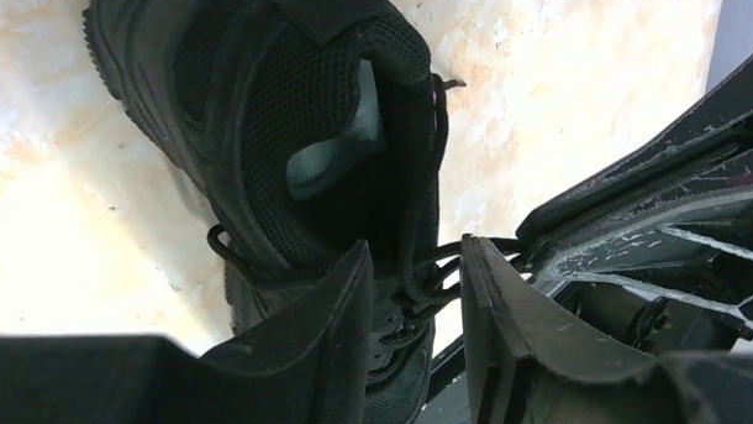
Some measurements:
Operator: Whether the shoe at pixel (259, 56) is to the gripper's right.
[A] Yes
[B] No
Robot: [B] No
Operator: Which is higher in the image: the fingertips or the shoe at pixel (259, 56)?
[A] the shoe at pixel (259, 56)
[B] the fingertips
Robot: [A] the shoe at pixel (259, 56)
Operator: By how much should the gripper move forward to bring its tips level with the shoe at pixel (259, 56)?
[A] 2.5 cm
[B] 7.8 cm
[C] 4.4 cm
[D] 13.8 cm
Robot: [A] 2.5 cm
